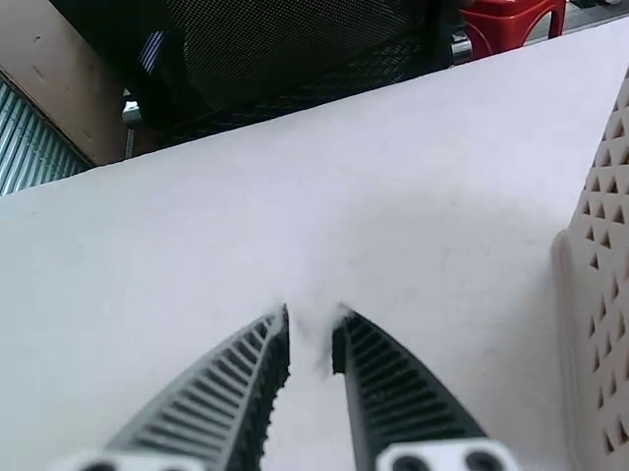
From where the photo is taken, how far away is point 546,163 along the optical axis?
303 millimetres

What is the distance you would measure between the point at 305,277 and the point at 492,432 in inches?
5.25

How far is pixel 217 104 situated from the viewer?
25.04 inches

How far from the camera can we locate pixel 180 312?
0.927ft

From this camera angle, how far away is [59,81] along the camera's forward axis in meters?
1.11

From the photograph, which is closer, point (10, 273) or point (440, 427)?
point (440, 427)

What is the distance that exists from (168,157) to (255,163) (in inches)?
3.32

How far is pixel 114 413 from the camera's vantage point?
0.809 feet

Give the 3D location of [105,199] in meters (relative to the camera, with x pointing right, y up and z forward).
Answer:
(-0.174, 0.031, 0.369)

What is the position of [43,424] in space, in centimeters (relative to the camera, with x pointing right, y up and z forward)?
(-15.3, -10.6, 25.0)

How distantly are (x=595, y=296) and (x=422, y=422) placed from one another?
0.525 feet

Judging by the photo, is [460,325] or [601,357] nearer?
[601,357]

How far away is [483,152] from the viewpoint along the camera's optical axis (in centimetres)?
32.0

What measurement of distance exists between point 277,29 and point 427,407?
1.787 feet

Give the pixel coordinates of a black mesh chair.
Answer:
[296,50]

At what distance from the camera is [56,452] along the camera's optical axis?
0.24m

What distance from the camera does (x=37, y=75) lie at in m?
1.04

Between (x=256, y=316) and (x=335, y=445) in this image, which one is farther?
(x=256, y=316)
